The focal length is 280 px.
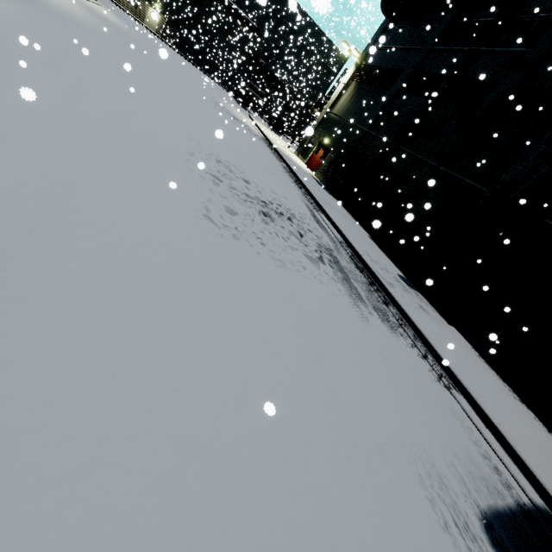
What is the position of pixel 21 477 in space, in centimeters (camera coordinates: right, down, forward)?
(-144, 113, 155)

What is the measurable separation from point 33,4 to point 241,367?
588 inches

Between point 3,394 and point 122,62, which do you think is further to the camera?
point 122,62

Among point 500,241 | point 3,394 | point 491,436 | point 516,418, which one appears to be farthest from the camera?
point 500,241

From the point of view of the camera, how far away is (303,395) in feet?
11.2

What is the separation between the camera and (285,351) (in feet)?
12.6

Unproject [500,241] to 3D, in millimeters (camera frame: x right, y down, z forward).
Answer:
(9133, -1420, 11219)

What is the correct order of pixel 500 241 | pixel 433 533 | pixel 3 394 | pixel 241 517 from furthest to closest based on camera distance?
pixel 500 241 > pixel 433 533 > pixel 241 517 > pixel 3 394

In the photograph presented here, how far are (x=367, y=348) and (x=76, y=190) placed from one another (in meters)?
5.50

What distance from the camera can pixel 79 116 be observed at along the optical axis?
17.7 ft

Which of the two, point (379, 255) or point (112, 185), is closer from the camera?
point (112, 185)

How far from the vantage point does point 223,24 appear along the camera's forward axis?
40.1 meters

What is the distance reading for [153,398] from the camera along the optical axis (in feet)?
7.55

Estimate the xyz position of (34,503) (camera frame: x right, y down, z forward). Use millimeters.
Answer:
(-1322, 1246, 1514)

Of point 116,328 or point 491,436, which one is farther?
point 491,436

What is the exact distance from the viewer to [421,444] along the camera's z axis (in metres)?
4.15

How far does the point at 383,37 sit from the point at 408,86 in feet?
48.0

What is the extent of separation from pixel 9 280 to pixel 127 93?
8873 millimetres

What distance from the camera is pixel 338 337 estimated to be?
5.09m

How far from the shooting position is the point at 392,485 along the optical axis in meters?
3.20

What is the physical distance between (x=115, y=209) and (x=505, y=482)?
7899 mm

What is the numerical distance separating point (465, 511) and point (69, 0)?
2603 cm

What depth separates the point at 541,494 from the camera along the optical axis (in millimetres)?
5109
